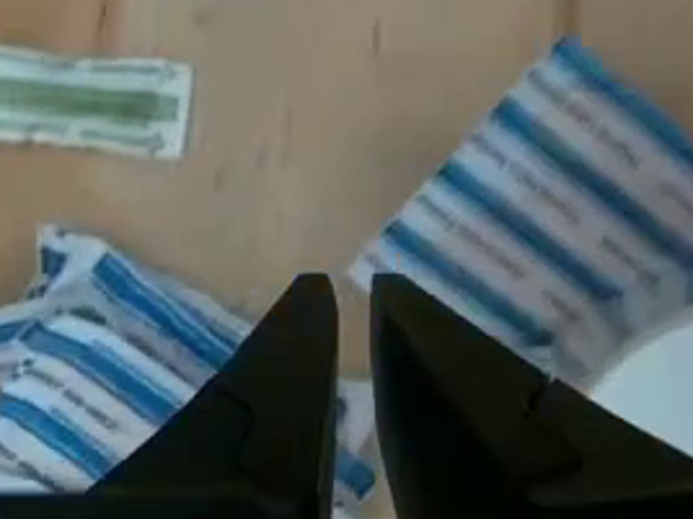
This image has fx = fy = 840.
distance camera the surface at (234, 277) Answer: About 188 mm
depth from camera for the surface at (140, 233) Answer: About 190 mm
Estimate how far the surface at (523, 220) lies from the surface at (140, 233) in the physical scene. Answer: About 85 mm
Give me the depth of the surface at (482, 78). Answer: About 182 mm
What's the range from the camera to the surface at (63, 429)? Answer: About 183 mm
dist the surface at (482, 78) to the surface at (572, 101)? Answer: About 19 mm
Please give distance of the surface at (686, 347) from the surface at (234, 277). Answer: About 95 mm
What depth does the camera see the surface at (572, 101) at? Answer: About 178 mm
